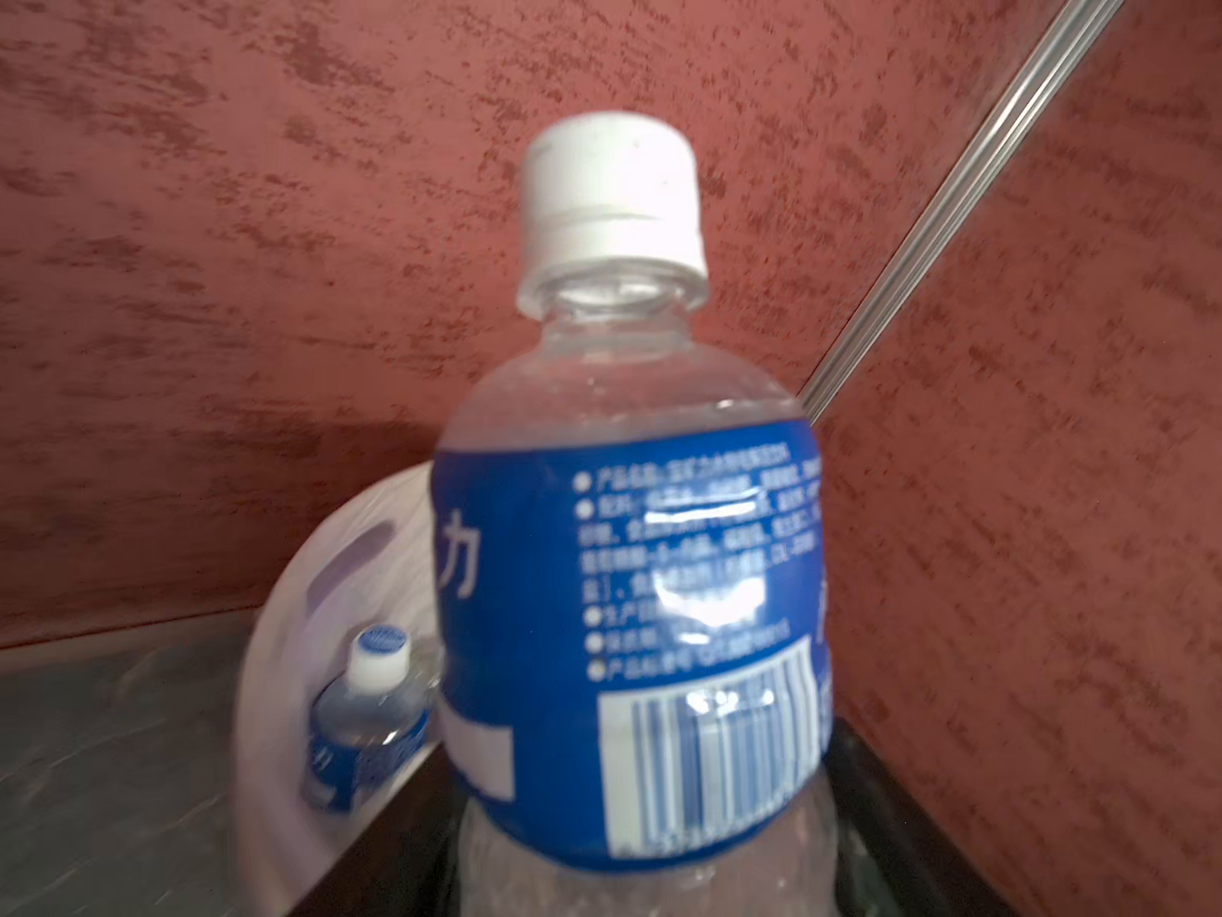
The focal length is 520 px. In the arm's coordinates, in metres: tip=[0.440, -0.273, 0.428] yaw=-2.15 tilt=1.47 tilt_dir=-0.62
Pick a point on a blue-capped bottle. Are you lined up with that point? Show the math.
Blue-capped bottle: at (636, 714)
Where the gripper would land if lowered vertically: (644, 753)
Gap right in the image ≈ -0.017 m
Gap up in the image ≈ -0.016 m, after correcting for the viewing angle (in raw pixels, the point is above the landing spot)
Image right, in the arm's axes = (cos(yaw), sin(yaw)) = (cos(-2.15), sin(-2.15)) = (-0.547, -0.837)
Image up, in the arm's axes = (-sin(yaw), cos(yaw)) = (0.837, -0.547)
Move = gap right × image right + gap up × image up = -0.017 × (-0.547, -0.837) + (-0.016) × (0.837, -0.547) = (-0.004, 0.023) m
Target = tip + move = (0.440, -0.273) + (-0.004, 0.023) = (0.436, -0.250) m
Length of the move = √((-0.004)² + 0.023²) = 0.023 m
Lined up (within 0.02 m)? 0.023 ≥ 0.02, so no
